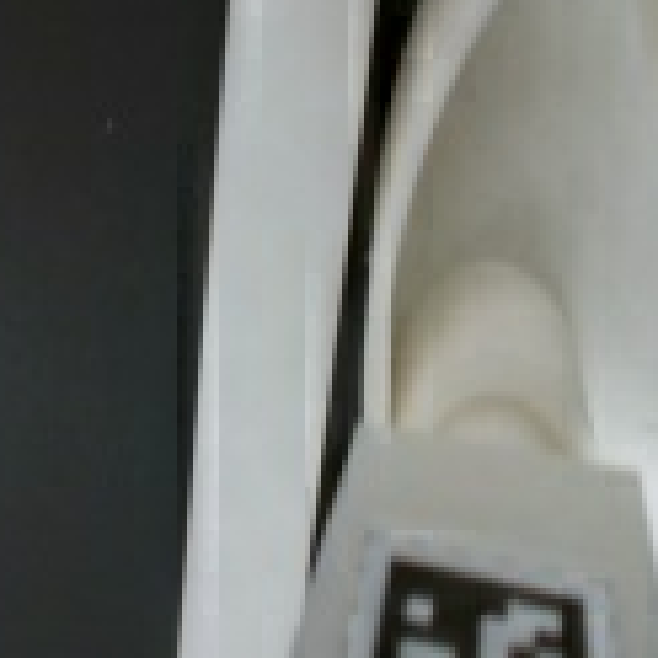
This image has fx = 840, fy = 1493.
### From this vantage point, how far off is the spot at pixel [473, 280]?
About 13.9 centimeters.

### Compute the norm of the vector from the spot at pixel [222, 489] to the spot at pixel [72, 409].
About 4.8 centimeters.

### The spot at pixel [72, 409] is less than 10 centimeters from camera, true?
No.

